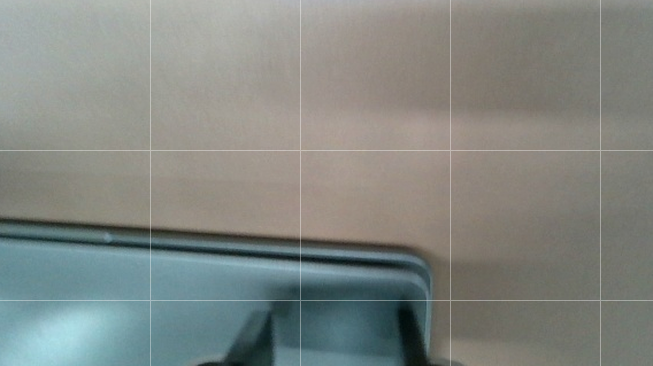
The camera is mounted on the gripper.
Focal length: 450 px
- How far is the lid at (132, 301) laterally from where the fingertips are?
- Left by 9 centimeters
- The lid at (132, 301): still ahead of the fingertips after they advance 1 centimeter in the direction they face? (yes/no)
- Yes
